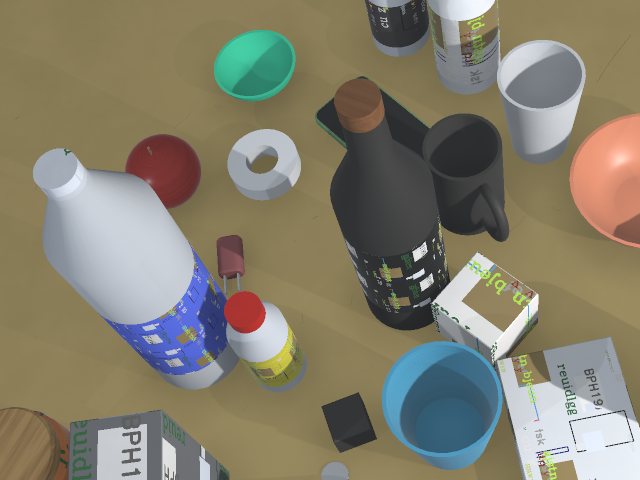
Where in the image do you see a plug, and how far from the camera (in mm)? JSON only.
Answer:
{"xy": [230, 259], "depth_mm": 919}

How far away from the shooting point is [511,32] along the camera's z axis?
99.7 centimetres

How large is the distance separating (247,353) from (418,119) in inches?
12.08

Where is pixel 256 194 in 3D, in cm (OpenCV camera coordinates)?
(-6.0, -4.3, 95.3)

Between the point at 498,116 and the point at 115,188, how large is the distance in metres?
0.427

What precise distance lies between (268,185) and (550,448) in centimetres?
35.4

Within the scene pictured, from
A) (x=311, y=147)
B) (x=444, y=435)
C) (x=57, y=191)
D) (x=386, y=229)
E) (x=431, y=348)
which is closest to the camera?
(x=57, y=191)

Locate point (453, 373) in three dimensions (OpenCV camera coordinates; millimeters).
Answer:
(107, 107, 800)

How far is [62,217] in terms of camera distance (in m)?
0.655

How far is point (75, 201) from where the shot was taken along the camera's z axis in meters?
0.645

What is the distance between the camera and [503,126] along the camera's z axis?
950 millimetres

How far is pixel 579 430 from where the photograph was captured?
781mm

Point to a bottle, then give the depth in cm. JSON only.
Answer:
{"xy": [264, 342], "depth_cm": 78.5}

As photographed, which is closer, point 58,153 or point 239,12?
point 58,153

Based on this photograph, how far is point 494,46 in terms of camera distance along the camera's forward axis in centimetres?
92.8

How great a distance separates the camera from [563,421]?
2.579 ft

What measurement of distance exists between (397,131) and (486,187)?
0.160 m

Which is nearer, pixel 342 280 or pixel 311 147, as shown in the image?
pixel 342 280

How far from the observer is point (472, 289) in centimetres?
81.4
